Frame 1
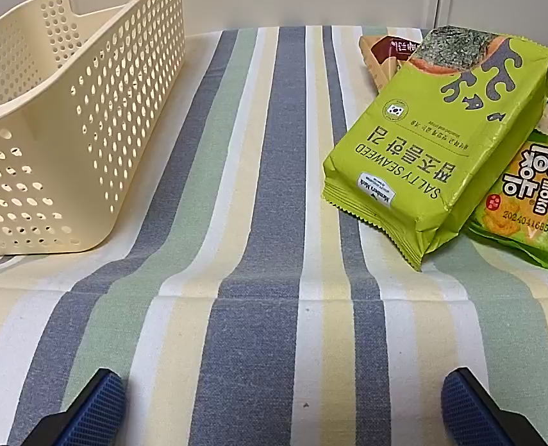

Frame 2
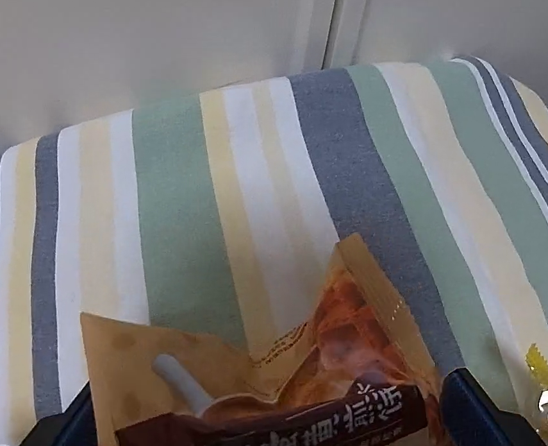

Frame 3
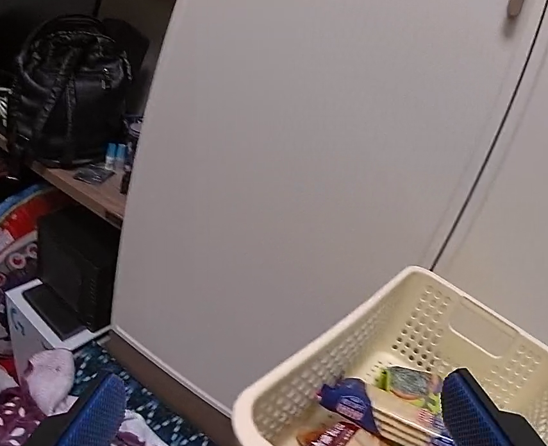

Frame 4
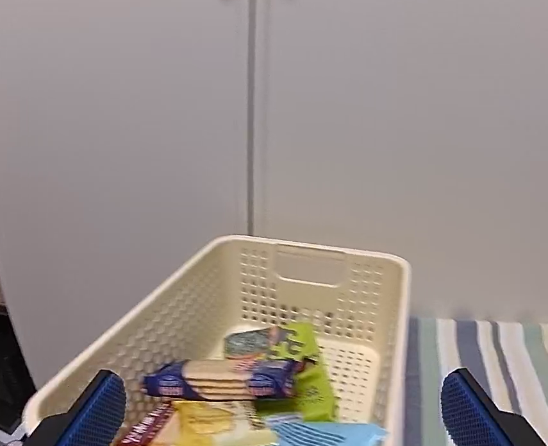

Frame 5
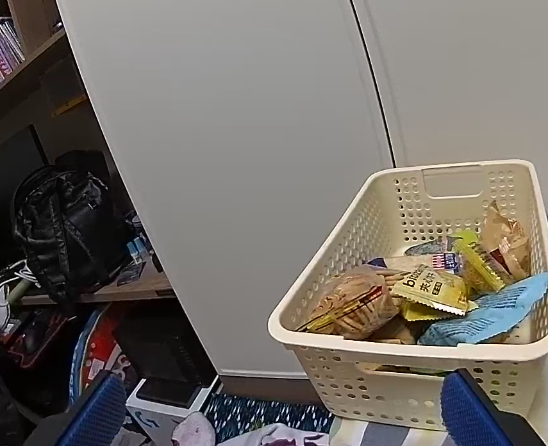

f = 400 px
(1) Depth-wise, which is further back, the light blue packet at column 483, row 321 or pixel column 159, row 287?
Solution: pixel column 159, row 287
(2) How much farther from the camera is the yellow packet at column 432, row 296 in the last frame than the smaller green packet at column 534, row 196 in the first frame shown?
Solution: 0.079 m
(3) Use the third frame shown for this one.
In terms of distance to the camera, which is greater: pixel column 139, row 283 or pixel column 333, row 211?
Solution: pixel column 139, row 283
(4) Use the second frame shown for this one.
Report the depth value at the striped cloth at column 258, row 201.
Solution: 0.161 m
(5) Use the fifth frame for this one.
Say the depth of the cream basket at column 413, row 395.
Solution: 0.228 m
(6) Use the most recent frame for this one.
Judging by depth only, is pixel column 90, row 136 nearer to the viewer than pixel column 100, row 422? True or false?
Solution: false
